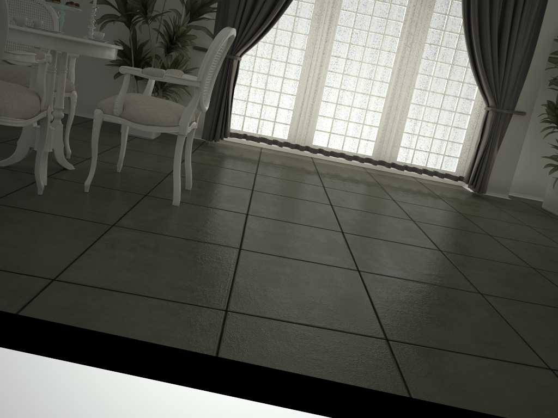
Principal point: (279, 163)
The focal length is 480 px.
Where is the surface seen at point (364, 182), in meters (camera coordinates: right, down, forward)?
(0.82, 0.18, 4.65)

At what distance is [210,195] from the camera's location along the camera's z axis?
3.13 meters

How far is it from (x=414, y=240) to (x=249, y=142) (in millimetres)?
2847

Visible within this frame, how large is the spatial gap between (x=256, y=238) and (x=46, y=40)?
147 centimetres

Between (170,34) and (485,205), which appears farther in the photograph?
(485,205)

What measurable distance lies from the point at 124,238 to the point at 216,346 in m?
0.88

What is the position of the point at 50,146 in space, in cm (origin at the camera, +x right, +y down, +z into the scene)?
(-135, -10, 285)

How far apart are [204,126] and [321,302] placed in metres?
3.42

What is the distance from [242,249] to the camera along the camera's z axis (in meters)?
2.32

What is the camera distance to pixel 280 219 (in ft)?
9.61

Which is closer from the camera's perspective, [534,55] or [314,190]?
[314,190]

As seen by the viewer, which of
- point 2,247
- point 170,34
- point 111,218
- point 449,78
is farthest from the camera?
point 449,78

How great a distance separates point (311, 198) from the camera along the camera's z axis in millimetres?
3607

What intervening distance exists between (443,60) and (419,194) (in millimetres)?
1493

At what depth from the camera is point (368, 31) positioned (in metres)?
5.00

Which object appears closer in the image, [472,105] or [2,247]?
[2,247]

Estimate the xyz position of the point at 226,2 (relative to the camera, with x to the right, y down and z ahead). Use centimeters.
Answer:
(-52, -162, 483)

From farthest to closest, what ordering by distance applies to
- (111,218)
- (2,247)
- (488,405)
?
(111,218)
(2,247)
(488,405)

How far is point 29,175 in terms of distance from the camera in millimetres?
2800

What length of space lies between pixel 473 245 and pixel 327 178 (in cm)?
158

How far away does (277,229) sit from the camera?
2.71 metres

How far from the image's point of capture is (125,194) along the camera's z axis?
2.81m

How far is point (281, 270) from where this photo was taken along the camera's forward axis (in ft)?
7.07
